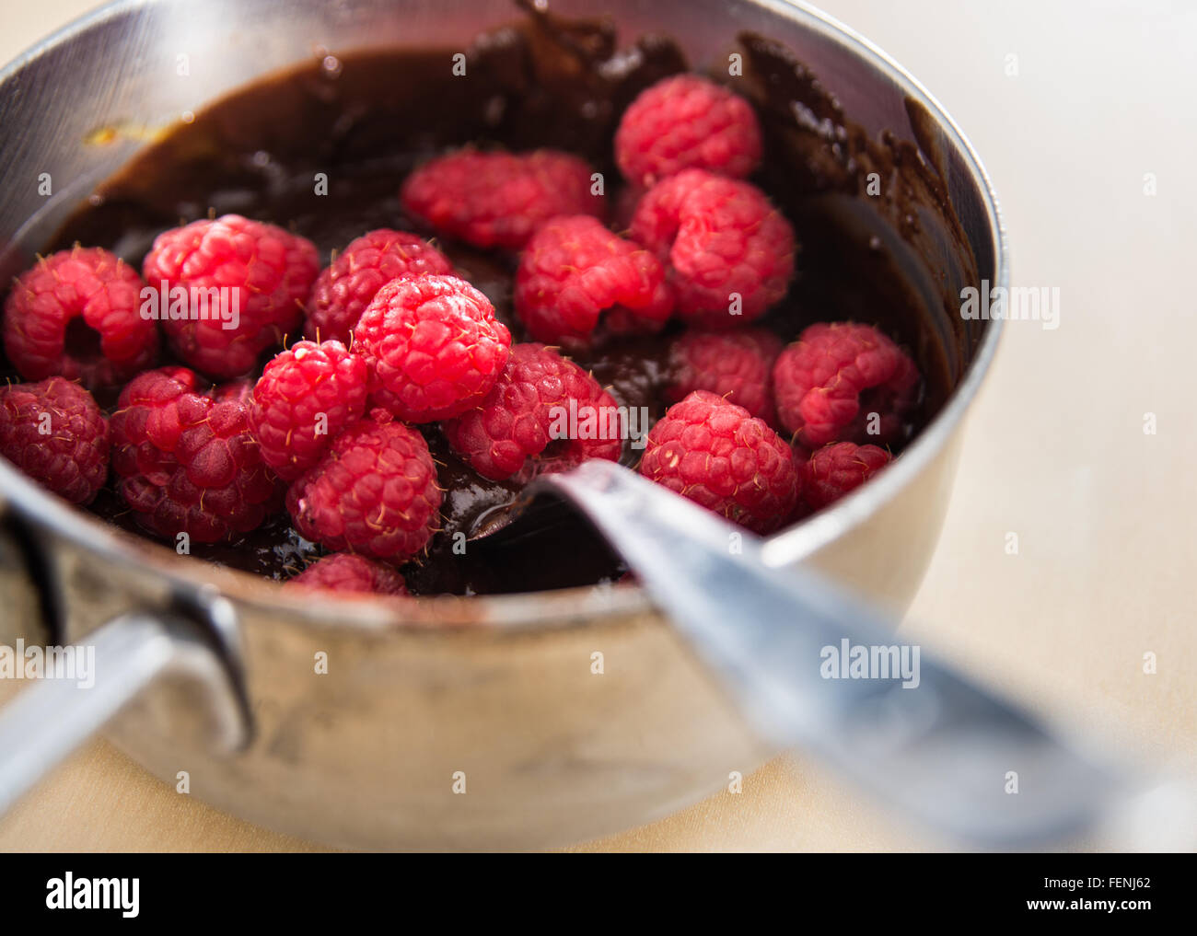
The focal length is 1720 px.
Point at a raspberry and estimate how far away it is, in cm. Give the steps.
Position in the image: (498, 195)
Edge pixels: (402, 200), (601, 195)
Apparent size = √((601 − 402)² + (200 − 195)²) = 199 px
True size ≈ 2.8 cm
Depth = focal length × true size ÷ apparent size = 1720 × 2.8 ÷ 199 = 24.2 cm
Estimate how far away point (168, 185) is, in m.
0.24
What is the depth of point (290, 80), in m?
0.24
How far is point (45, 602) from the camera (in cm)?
17.2
